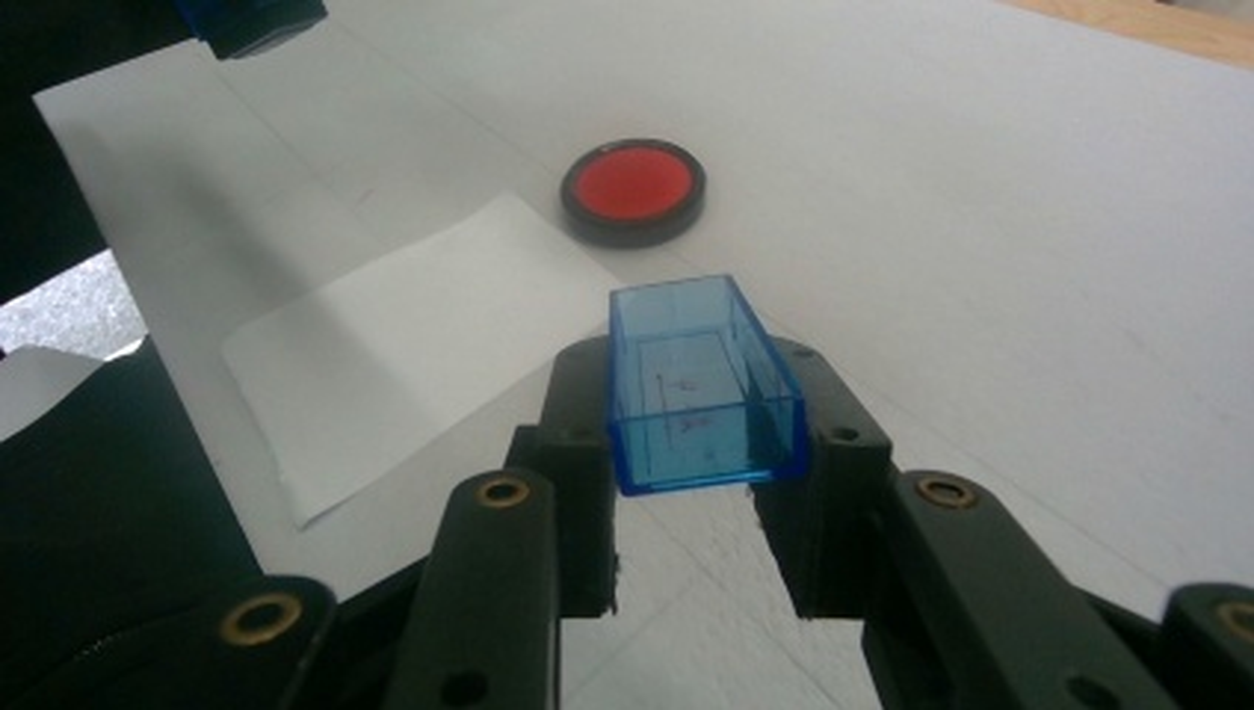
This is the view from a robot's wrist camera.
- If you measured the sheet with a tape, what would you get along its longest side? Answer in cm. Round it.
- approximately 15 cm
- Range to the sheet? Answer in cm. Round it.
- approximately 27 cm
